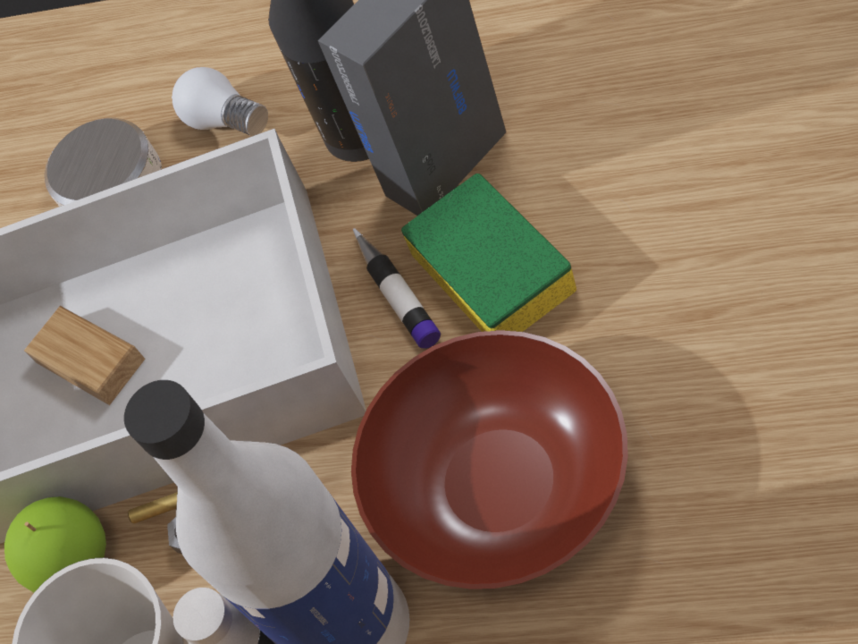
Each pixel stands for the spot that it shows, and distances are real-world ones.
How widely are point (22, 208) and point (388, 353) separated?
0.34 metres

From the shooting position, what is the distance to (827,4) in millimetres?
972

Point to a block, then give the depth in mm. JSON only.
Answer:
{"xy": [85, 354], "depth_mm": 933}

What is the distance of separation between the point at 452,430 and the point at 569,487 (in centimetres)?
8.7

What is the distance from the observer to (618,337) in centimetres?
87.4

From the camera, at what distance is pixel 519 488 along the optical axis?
832 mm

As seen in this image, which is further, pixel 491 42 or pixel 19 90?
pixel 19 90

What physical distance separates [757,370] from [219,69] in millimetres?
506

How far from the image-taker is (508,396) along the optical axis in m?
0.86

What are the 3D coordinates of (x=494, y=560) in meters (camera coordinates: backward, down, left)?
(-0.805, 0.145, -0.040)

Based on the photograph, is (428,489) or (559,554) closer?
(559,554)

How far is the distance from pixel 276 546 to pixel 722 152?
0.46 metres

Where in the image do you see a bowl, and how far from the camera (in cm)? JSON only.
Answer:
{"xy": [489, 460], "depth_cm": 84.6}

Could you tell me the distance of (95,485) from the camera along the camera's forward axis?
87.1 cm

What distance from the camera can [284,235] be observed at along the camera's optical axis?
974 millimetres

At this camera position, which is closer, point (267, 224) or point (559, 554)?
point (559, 554)

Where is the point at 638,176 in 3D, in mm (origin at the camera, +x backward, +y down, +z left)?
(-934, -102, -148)

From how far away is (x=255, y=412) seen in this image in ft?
2.78

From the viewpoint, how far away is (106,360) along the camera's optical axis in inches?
36.49
